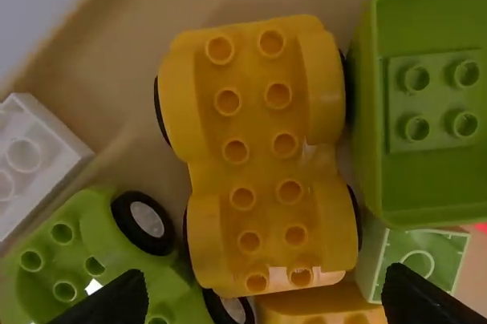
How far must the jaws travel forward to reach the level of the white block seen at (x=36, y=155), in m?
0.04 m
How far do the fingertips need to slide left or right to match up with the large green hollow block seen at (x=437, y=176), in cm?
right: 6 cm
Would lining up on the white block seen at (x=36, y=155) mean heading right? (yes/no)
no
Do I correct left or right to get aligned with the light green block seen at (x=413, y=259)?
right
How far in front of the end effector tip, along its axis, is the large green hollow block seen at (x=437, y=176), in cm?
2 cm
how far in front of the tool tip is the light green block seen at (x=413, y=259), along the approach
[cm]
2 cm
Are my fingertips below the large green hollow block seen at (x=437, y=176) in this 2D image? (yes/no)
yes
